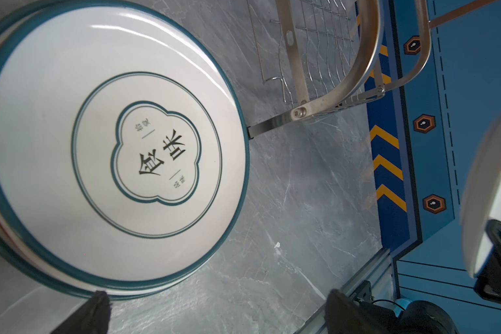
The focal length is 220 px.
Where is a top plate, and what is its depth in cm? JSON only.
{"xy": [112, 136], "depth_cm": 14.7}
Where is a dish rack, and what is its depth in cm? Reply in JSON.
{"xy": [328, 45], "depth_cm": 47.7}
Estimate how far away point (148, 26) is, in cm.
15.7
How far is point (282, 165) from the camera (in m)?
0.327
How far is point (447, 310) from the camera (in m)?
0.573
